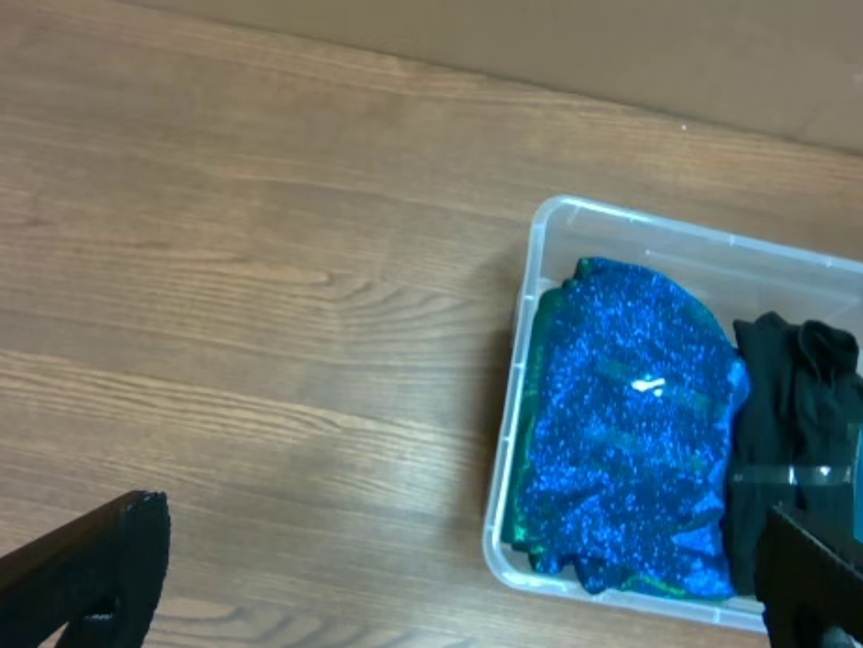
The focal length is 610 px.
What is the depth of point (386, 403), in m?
0.54
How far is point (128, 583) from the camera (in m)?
0.09
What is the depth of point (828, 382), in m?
0.44
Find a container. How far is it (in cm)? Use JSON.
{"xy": [749, 276], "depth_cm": 50.9}
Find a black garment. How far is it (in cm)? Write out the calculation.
Pixel: (813, 401)
Edge pixels: (733, 451), (852, 458)
Size in the image = sqrt((852 - 733)^2 + (458 - 451)^2) = 119 px
True size ≈ 8.0 cm
Distance = focal length * true size / size in the image = 610 * 8.0 / 119 = 41.0 cm
